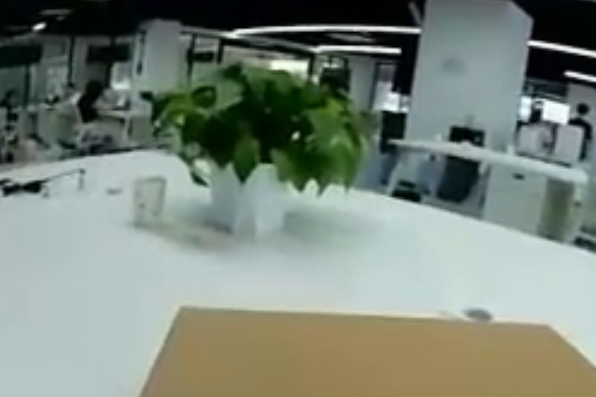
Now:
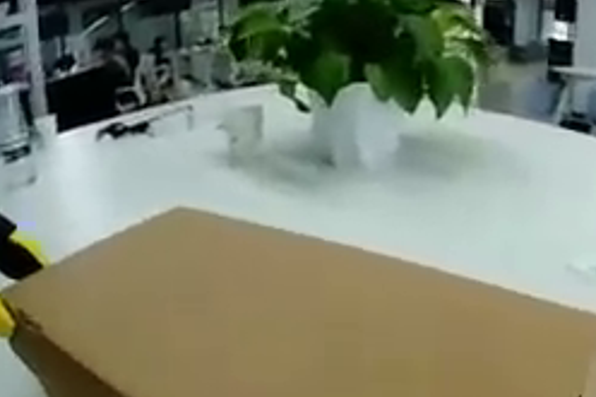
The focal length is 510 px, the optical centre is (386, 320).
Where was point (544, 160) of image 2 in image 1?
[409, 230]
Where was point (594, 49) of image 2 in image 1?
[428, 121]
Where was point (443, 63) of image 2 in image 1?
[332, 150]
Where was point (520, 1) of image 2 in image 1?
[355, 71]
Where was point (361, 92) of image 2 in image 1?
[265, 172]
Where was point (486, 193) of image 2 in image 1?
[365, 258]
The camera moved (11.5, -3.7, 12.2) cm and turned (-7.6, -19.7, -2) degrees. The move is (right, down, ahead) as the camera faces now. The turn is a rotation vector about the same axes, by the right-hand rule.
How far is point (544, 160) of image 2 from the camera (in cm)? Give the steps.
Same point in image 1: (409, 230)
Lens distortion: too large to triangulate
Depth ~ 79.6 cm
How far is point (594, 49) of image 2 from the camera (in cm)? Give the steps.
Same point in image 1: (428, 121)
Lens distortion: too large to triangulate
Depth ~ 458.4 cm
